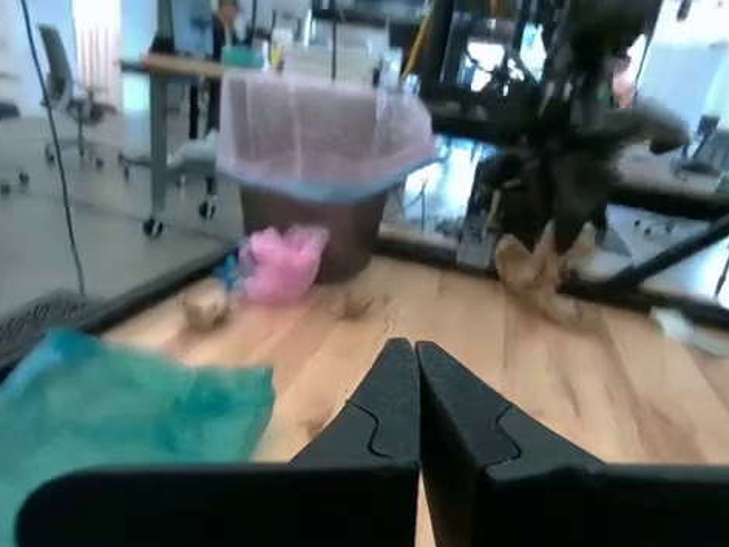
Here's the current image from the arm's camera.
> Using depth, how far is the point at (408, 101) from the point at (281, 158)? Use inches.
6.4 inches
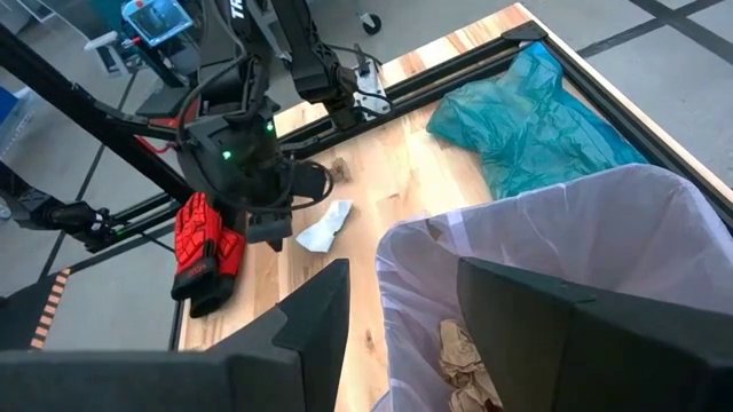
> Using depth, how far is the point at (561, 79) from the point at (369, 134)? Use inches.
13.0 inches
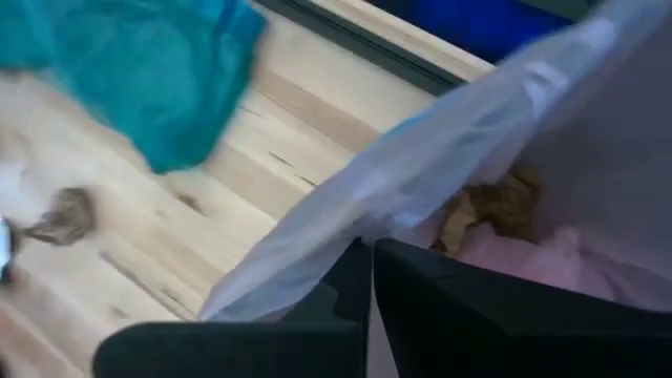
> Using depth, how far is the point at (91, 88) from the point at (264, 119)? Use inches.
8.4 inches
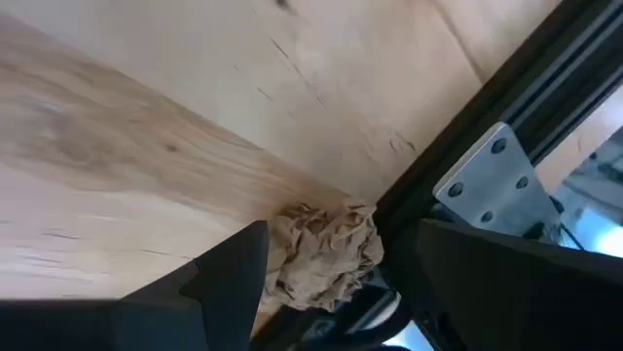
> Using depth, how far is the point at (402, 138) from the point at (25, 298)? Use inches.
7.5 inches
